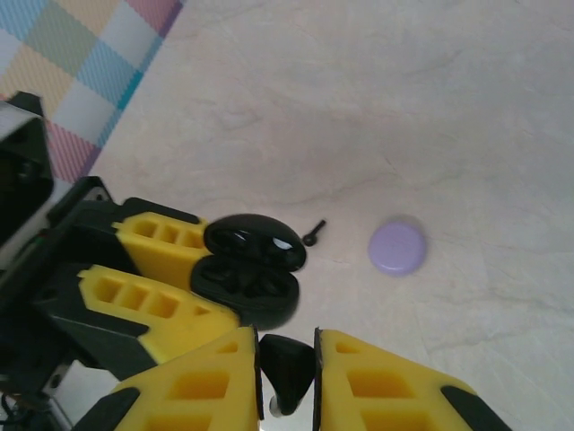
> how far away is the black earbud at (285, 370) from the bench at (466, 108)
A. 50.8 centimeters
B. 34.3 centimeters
B
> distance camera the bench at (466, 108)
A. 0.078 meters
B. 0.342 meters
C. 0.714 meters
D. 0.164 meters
B
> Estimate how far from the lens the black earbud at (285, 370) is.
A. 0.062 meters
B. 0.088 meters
B
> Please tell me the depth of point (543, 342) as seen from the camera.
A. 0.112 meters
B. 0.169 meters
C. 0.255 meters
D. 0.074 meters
C
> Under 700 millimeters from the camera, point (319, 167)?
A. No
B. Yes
B
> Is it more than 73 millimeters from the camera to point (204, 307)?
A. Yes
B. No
A
